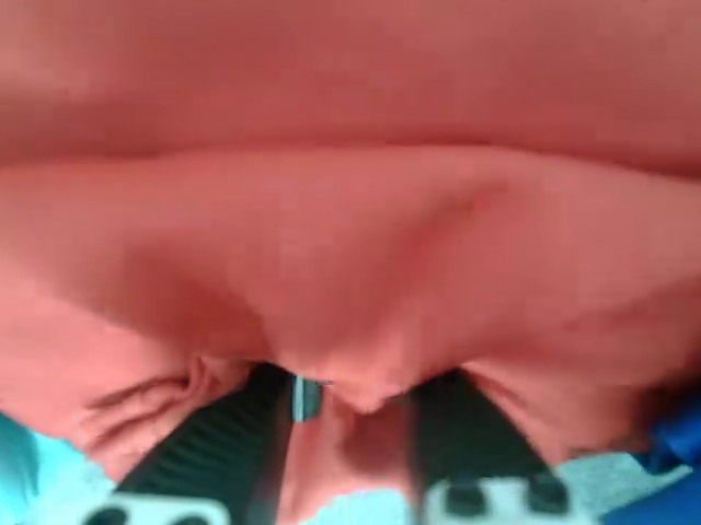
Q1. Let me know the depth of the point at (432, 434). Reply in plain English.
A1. The z-distance from the camera to the point at (432, 434) is 93 millimetres.

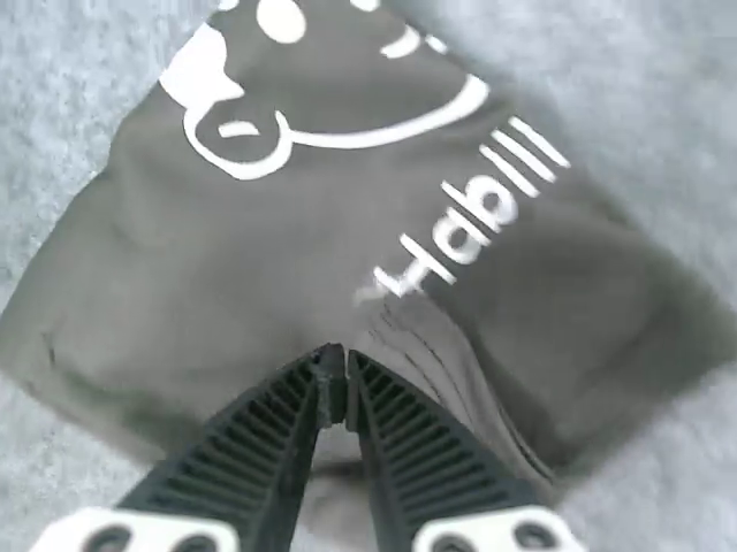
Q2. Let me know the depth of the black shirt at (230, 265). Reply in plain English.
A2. The z-distance from the camera to the black shirt at (230, 265) is 162 millimetres.

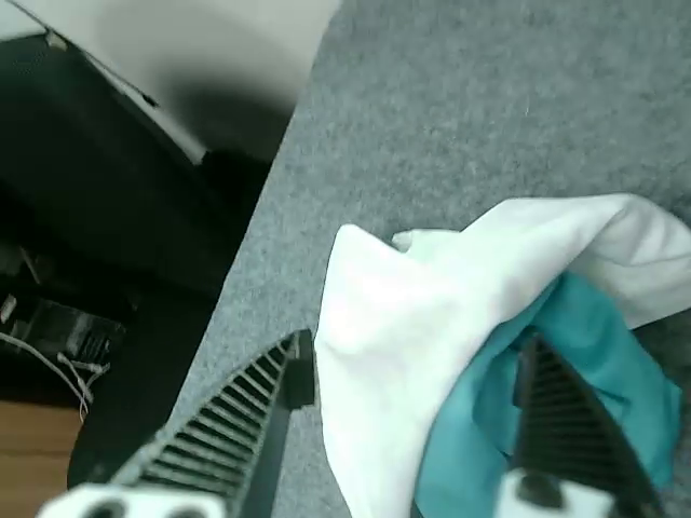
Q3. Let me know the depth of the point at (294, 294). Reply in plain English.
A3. The z-distance from the camera to the point at (294, 294) is 386 millimetres.

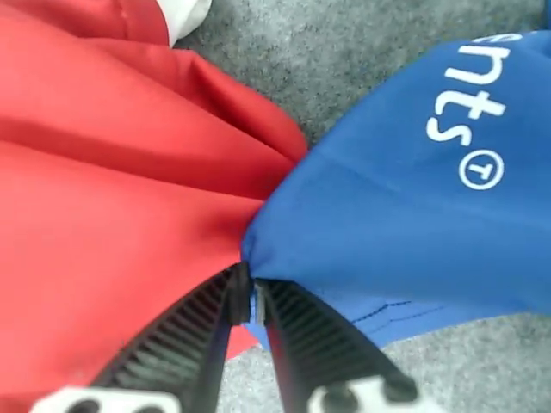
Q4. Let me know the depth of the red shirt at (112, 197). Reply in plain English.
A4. The z-distance from the camera to the red shirt at (112, 197) is 106 millimetres.

